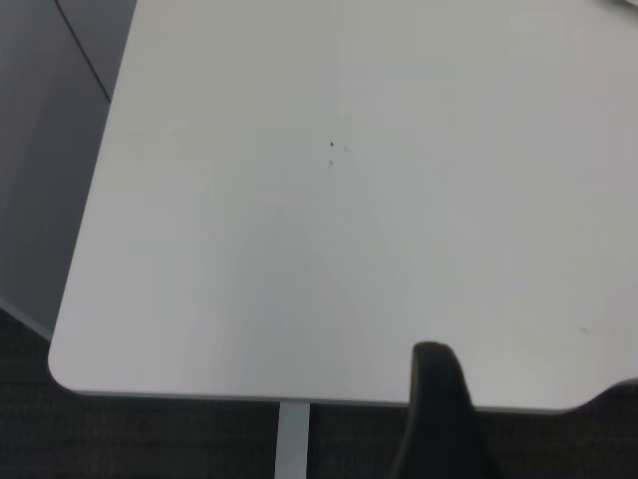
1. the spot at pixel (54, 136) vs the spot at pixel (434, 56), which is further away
The spot at pixel (54, 136).
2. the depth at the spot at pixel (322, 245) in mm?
520 mm.
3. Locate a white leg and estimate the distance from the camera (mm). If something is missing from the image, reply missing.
(292, 438), 1341 mm
